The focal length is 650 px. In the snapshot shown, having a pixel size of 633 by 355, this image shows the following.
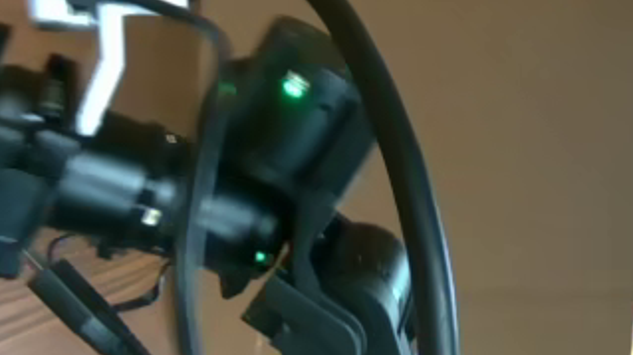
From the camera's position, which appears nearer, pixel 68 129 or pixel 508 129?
pixel 68 129

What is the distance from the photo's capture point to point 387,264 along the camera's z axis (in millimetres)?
316

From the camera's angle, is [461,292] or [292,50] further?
[461,292]

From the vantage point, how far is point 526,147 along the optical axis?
33.13 inches

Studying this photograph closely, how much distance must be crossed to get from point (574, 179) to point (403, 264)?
22.88 inches

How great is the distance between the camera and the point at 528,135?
840 millimetres

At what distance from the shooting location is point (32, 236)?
0.26 meters

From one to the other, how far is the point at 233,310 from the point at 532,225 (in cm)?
46.4

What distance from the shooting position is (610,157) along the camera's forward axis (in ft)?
2.64

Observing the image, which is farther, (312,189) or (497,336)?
(497,336)

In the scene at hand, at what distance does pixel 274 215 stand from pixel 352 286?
0.170 feet

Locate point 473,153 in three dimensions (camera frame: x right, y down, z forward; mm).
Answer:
(216, -33, 866)

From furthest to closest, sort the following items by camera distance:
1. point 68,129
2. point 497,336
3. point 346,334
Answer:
point 497,336 > point 346,334 > point 68,129

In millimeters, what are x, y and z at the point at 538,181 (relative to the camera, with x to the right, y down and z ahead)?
(302, 5, 839)

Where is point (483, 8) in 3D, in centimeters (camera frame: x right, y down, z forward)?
(22.6, -23.0, 85.1)

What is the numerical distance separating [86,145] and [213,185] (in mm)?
54

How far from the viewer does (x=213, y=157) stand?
0.29 metres

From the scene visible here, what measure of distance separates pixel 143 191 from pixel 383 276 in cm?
11.3

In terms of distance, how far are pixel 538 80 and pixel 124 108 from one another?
52.3 centimetres

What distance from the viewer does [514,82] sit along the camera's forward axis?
2.763 feet

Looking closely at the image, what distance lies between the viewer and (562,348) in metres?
0.84

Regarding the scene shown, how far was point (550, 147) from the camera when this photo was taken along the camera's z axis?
32.71 inches

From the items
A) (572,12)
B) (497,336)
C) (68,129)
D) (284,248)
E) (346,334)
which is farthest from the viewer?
(497,336)
